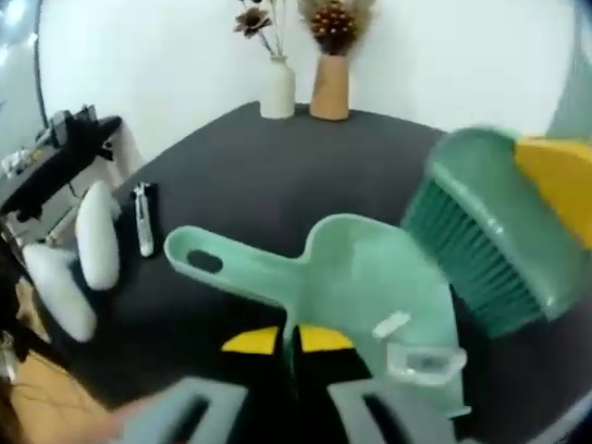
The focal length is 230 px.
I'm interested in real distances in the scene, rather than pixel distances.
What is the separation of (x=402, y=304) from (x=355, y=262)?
0.146ft

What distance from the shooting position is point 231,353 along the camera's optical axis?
0.075 m

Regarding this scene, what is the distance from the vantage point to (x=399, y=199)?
0.235 meters

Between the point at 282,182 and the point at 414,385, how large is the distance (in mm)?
229

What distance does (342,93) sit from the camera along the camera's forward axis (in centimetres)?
40.9

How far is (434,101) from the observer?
464 millimetres

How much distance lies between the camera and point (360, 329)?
0.126m

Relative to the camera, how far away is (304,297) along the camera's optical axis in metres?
0.122

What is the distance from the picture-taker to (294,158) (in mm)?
300

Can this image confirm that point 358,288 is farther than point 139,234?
No

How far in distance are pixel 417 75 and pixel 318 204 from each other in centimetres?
50.4

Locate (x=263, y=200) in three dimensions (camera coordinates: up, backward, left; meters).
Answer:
(0.021, -0.226, 0.032)

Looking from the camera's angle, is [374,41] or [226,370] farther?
[374,41]

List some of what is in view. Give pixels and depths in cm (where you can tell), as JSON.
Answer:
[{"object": "broom", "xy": [491, 231]}, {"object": "dustpan", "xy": [371, 280], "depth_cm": 14.7}]

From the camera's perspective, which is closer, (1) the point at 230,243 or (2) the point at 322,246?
(1) the point at 230,243

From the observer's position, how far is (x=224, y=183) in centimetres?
25.0

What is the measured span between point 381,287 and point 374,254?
0.081 feet

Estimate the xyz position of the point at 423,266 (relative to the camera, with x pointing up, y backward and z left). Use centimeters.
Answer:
(-3.3, -14.7, -9.4)
